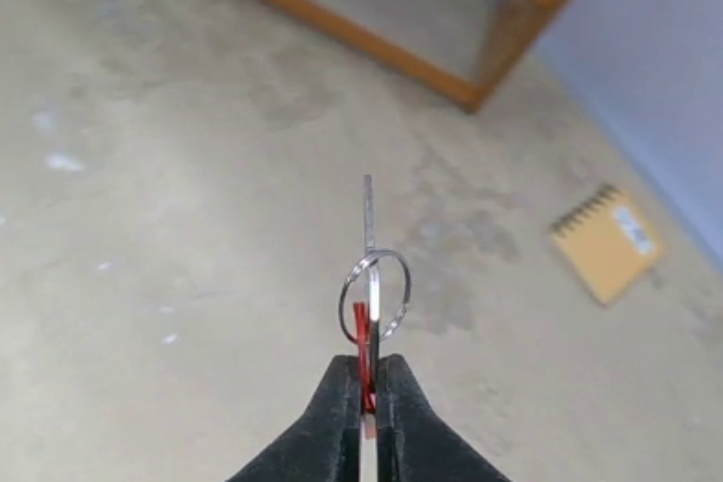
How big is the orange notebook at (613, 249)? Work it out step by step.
True size ≈ 8.8 cm
Endpoints: (579, 204), (636, 279)
Size in pixels = √((636 - 579)² + (279 - 204)²) = 94 px
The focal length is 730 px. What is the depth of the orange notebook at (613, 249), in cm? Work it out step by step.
Depth = focal length · true size / size in pixels = 730 · 8.8 / 94 = 68.3 cm
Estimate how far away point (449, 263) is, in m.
0.624
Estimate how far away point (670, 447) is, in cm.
63.7
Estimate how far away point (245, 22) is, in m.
0.635
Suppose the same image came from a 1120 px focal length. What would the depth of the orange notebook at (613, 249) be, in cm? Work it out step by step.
Depth = focal length · true size / size in pixels = 1120 · 8.8 / 94 = 104.9 cm
